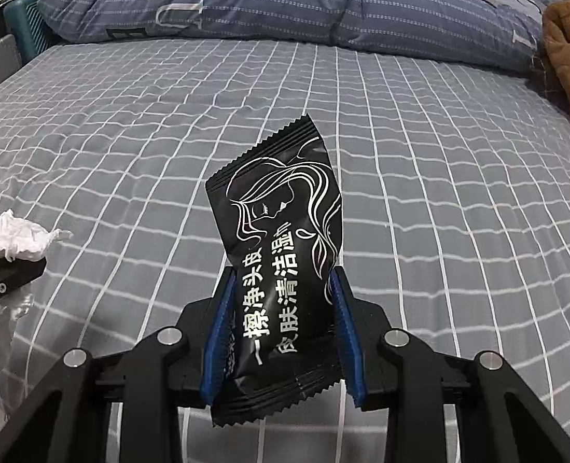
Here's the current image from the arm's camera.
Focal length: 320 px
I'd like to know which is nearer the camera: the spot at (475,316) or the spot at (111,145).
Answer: The spot at (475,316)
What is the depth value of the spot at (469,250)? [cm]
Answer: 27.9 cm
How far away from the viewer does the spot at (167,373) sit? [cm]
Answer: 6.6 cm
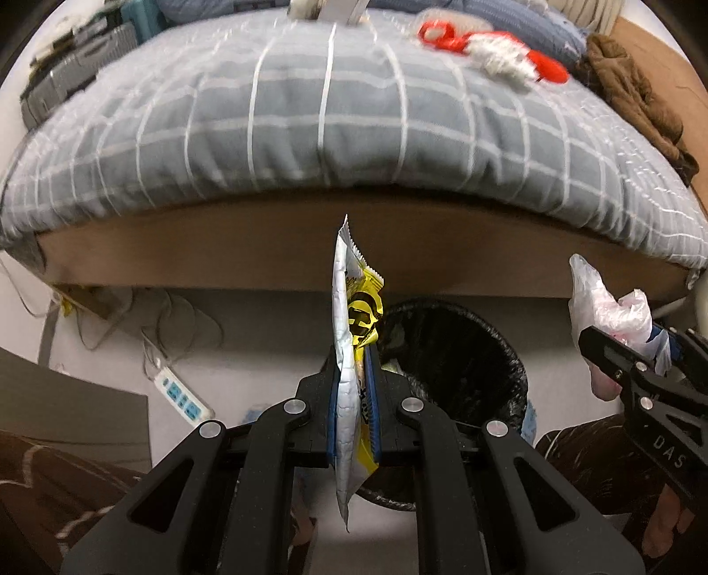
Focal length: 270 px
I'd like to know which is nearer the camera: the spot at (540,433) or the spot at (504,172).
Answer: The spot at (504,172)
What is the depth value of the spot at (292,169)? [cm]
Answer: 15.7 cm
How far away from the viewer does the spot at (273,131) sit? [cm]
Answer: 14.2 cm
